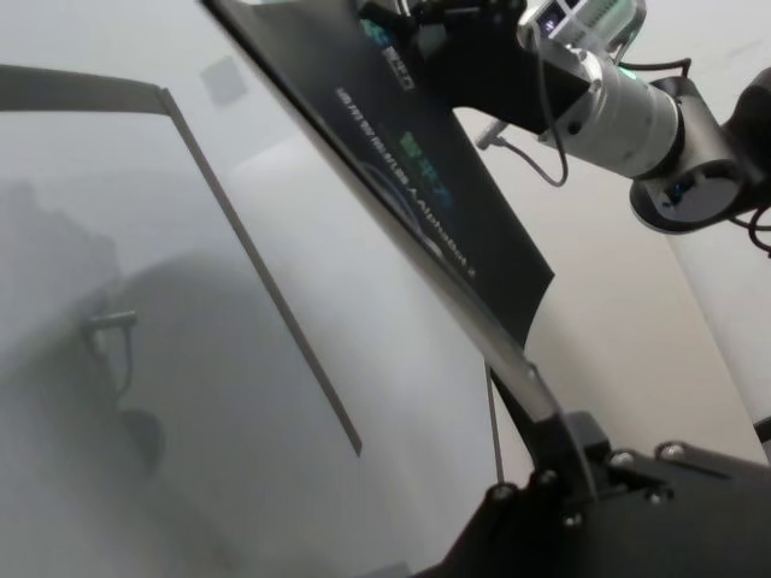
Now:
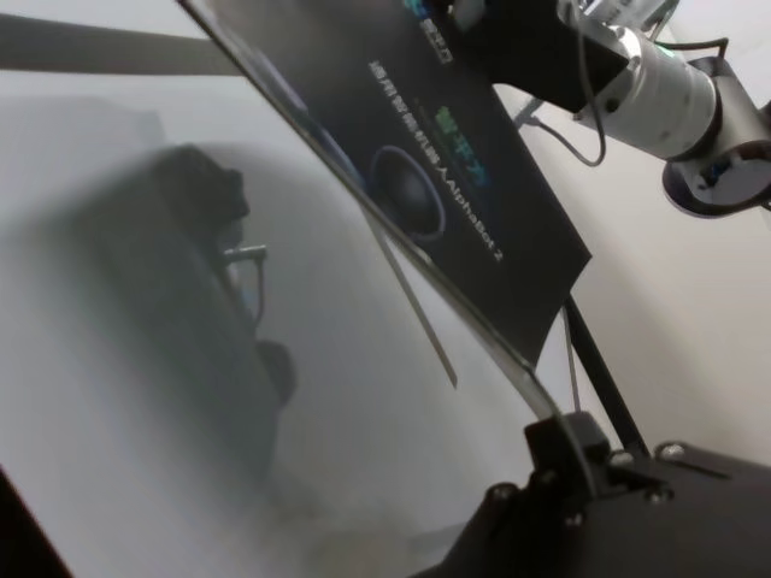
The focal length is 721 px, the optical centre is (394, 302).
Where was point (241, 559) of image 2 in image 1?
out of view
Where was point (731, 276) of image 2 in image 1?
[645, 310]
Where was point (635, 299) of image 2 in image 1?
[554, 333]
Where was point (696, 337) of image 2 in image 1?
[614, 371]
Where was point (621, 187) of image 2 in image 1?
[538, 222]
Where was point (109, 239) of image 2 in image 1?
out of view
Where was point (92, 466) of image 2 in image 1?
out of view
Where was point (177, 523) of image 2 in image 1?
out of view
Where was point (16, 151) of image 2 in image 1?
out of view
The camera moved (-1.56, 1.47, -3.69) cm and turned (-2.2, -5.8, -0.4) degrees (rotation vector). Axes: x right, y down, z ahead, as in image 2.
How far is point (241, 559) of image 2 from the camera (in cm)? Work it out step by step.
In image 1: out of view, so can't triangulate
Depth by eye: about 18.0 cm
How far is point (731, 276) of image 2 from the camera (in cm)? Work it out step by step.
In image 1: (645, 310)
Lens distortion: small
Corrected for the turn = (645, 310) rotated by (2.2, 5.8, 0.4) degrees = (730, 284)
Parallax in y = 284 - 276 = 8 px, too small to triangulate
Depth by eye: about 129.9 cm
